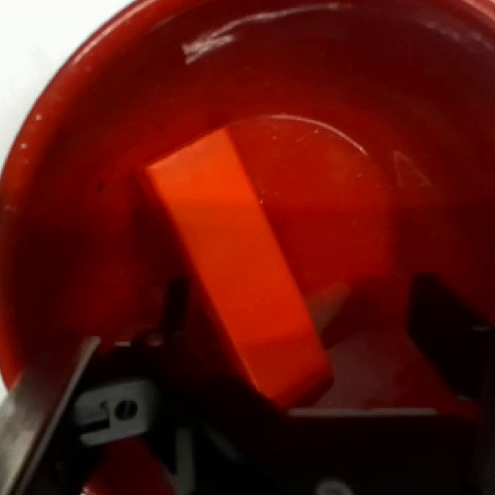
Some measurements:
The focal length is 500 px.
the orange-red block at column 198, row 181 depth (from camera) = 5.6 in
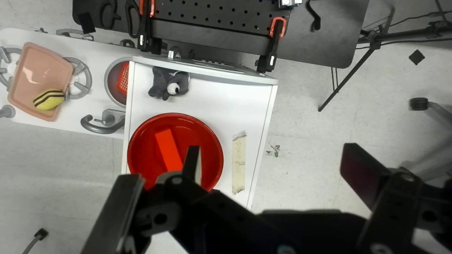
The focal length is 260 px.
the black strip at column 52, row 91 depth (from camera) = 30.5 in
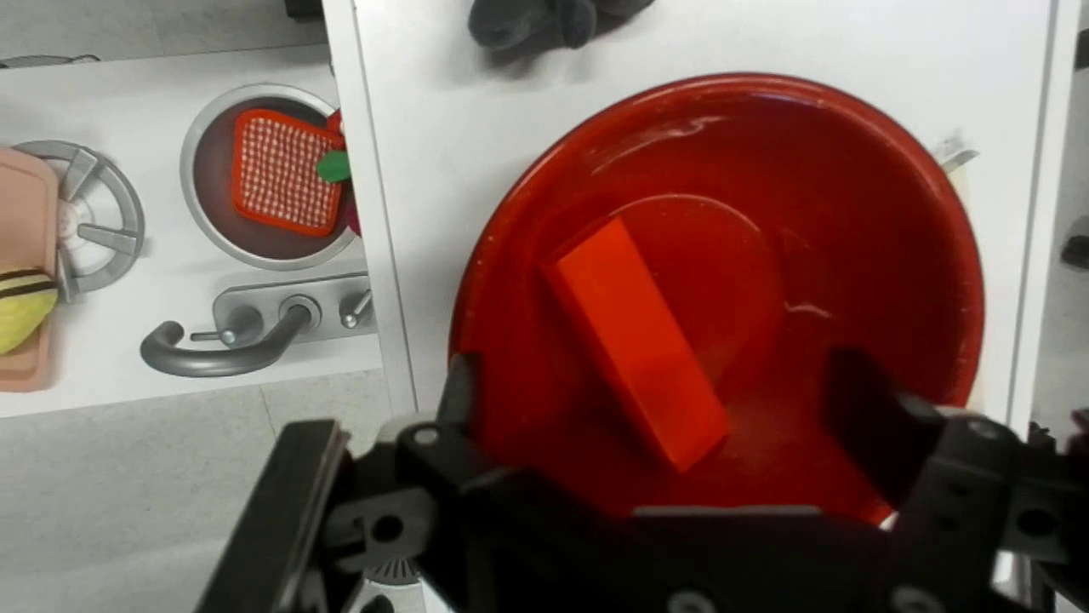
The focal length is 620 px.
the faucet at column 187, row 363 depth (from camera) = 17.2 in
